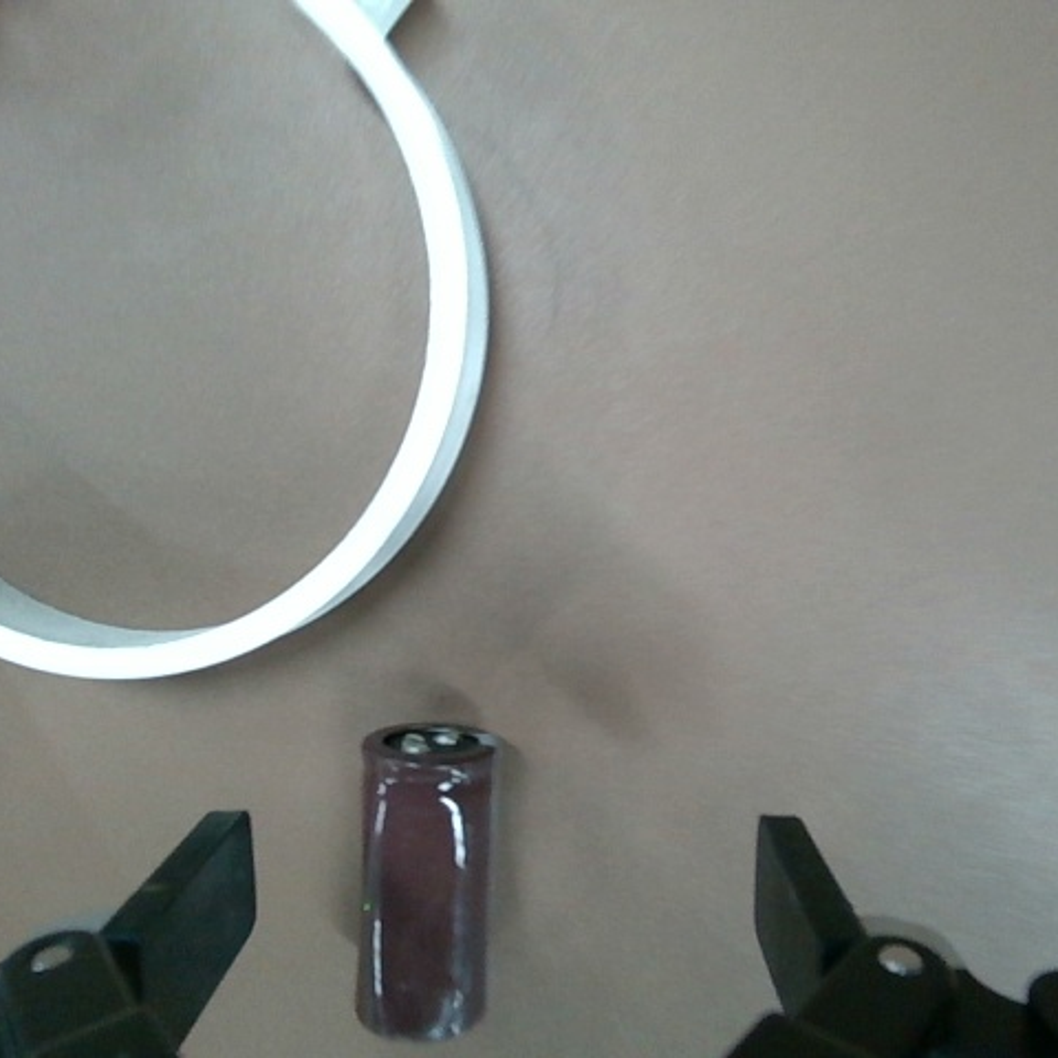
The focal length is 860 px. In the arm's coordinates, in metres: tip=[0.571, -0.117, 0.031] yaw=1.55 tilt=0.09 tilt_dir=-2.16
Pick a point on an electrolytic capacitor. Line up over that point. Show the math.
Electrolytic capacitor: at (430, 781)
Going straight down, the gripper lands at: (526, 796)
Offset right in the image ≈ -0.016 m
Offset up in the image ≈ 0.012 m
Image right, in the arm's axes = (cos(yaw), sin(yaw)) = (cos(1.55), sin(1.55)) = (0.021, 1.000)
Image up, in the arm's axes = (-sin(yaw), cos(yaw)) = (-1.000, 0.021)
Move = offset right · image right + offset up · image up = -0.016 · (0.021, 1.000) + 0.012 · (-1.000, 0.021) = (-0.012, -0.016) m
New position = tip + move = (0.571, -0.117) + (-0.012, -0.016) = (0.559, -0.133) m
Length of the move = √((-0.012)² + (-0.016)²) = 0.02000 m
Lined up to begin with (within 0.02 m)? 0.02000 ≥ 0.02, so no
